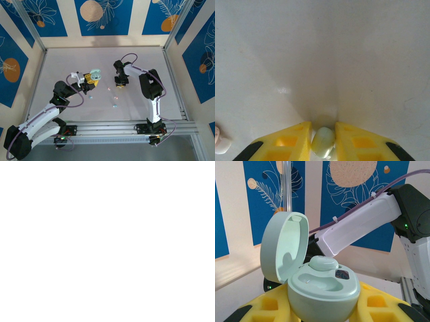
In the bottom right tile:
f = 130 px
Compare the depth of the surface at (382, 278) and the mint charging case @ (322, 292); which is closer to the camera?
The mint charging case @ (322, 292).
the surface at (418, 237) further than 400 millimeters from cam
No.
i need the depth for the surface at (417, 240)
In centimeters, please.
28 centimeters.
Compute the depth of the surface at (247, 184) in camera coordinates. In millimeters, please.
611 millimeters.
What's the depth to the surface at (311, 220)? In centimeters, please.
85 centimeters.
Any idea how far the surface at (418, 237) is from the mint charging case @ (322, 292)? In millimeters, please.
291 millimeters.
